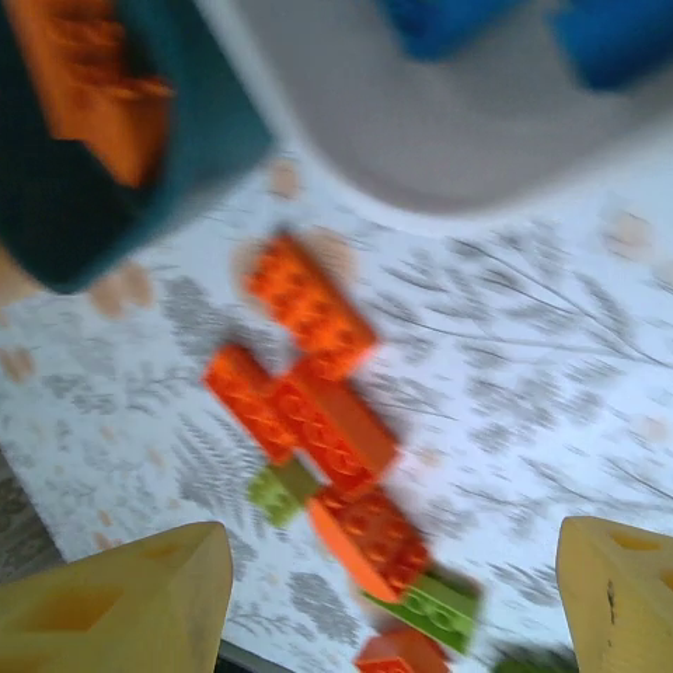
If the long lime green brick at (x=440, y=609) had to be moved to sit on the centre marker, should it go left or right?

Left

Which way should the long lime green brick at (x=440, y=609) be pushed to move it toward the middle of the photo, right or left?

Left

